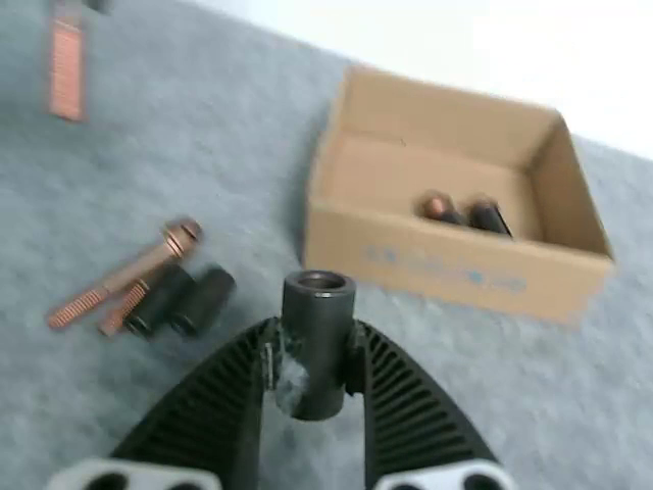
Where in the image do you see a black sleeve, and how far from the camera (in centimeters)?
(318, 307), 11.7 centimeters

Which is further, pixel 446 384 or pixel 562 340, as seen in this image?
pixel 562 340

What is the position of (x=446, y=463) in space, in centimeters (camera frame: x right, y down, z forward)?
(1.8, 3.7, 7.9)

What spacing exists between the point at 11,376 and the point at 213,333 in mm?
83

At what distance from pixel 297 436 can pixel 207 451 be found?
4.69 inches

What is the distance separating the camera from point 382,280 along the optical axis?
0.249m

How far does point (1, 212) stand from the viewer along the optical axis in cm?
25.5

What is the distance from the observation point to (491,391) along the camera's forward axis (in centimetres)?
21.8

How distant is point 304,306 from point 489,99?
0.259 meters

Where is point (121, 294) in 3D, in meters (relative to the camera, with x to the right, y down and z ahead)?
(-0.106, 0.024, 0.226)

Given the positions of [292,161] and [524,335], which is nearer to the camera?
[524,335]

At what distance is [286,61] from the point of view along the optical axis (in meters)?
0.429

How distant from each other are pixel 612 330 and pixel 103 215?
0.960 ft

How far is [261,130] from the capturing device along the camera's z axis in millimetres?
346

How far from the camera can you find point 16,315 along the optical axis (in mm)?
213

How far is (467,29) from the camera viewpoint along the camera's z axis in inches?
15.45

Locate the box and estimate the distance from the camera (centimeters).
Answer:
[459,270], 23.4 centimeters

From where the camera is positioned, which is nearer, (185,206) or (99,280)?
(99,280)

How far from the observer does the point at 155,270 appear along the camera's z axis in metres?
0.230
